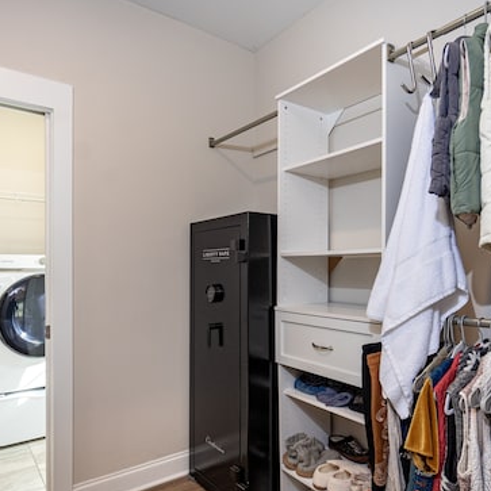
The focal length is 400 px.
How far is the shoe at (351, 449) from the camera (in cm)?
186.7
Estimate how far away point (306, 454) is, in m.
1.840
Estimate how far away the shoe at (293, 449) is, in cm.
188.1
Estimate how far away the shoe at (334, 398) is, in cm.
172.1
